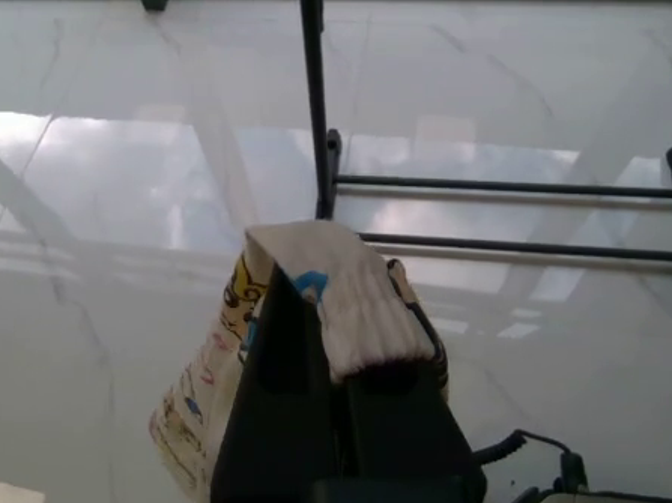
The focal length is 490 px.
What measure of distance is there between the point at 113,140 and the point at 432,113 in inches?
32.04

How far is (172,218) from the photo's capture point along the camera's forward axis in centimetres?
109.8

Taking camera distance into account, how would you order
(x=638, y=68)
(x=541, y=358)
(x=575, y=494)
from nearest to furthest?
(x=575, y=494) → (x=541, y=358) → (x=638, y=68)

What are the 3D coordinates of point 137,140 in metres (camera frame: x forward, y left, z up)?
(1.215, 0.515, 0.290)

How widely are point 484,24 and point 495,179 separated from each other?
50.7 cm

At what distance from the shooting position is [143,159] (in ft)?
3.88

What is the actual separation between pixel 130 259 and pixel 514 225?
83.3 cm

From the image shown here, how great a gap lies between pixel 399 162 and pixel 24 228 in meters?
0.90

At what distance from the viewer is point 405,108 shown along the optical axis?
124.4 cm

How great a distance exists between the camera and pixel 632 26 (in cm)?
134.7

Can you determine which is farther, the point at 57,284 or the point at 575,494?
the point at 57,284

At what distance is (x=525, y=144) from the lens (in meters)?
1.18

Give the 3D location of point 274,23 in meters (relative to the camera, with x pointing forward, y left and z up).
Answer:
(1.403, 0.181, 0.663)

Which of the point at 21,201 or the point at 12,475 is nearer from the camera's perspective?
the point at 12,475

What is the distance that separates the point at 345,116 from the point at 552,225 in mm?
538

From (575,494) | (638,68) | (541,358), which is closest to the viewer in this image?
(575,494)

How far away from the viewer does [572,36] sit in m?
1.34

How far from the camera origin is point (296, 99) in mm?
1266

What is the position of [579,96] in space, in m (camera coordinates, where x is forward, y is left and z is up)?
(1.246, -0.575, 0.371)

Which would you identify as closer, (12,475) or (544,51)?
(12,475)

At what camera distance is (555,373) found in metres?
0.93

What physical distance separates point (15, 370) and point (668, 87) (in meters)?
1.58

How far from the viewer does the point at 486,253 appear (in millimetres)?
1049
